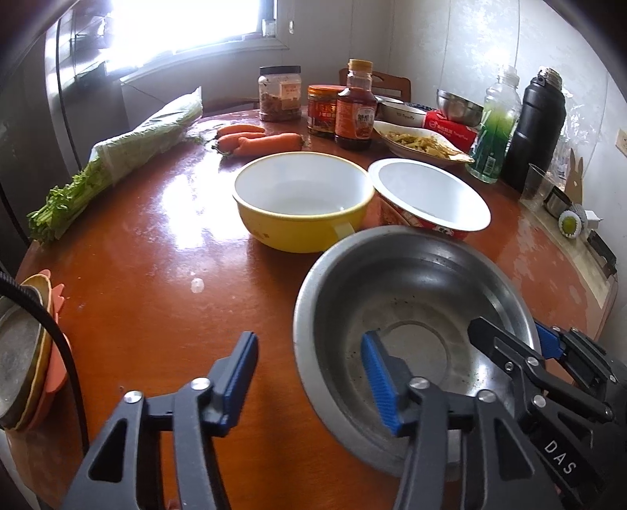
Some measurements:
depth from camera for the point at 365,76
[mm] 260 millimetres.
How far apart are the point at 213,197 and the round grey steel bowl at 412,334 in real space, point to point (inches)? 9.3 inches.
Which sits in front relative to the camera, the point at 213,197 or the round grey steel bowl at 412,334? The round grey steel bowl at 412,334.
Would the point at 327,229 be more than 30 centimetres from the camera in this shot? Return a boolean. False
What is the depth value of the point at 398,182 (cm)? 20.6 centimetres.
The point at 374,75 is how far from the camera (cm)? 92.2 centimetres.
